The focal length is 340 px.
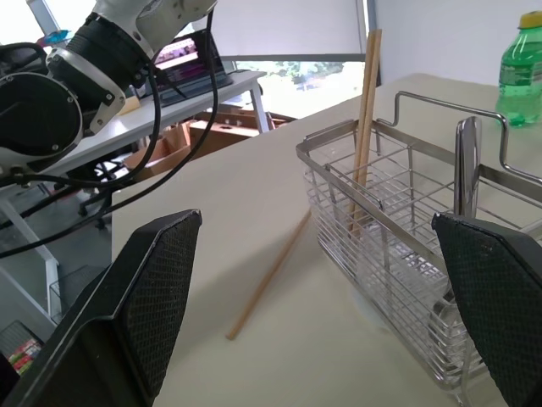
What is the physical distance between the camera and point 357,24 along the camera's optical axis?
108.2cm

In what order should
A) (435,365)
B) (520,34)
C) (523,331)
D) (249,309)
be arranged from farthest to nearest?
1. (520,34)
2. (249,309)
3. (435,365)
4. (523,331)

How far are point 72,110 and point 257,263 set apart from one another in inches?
10.28

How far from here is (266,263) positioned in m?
0.42

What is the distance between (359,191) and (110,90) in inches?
8.83

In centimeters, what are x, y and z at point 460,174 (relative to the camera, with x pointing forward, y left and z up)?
(22.0, -12.9, 1.9)

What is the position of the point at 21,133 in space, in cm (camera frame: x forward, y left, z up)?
(24.2, 17.8, 5.1)

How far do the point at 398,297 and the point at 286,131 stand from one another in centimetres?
53.6

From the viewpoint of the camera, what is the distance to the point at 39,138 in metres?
0.25

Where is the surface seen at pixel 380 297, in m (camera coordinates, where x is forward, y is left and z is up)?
(0.303, -0.104, -0.086)

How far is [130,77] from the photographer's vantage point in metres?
0.29

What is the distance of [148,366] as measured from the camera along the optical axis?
0.06 metres

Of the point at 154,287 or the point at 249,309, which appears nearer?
the point at 154,287

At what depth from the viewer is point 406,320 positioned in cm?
27.6

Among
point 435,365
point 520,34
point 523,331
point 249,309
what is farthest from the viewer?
point 520,34

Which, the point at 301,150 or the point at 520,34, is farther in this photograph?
the point at 520,34

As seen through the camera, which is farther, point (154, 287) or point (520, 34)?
point (520, 34)

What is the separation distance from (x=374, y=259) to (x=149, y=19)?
0.897 ft

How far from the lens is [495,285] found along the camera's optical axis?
0.07 m

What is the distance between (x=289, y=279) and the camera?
1.265 ft

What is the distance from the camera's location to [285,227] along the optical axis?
1.531ft

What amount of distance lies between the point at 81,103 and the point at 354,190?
23.3 centimetres
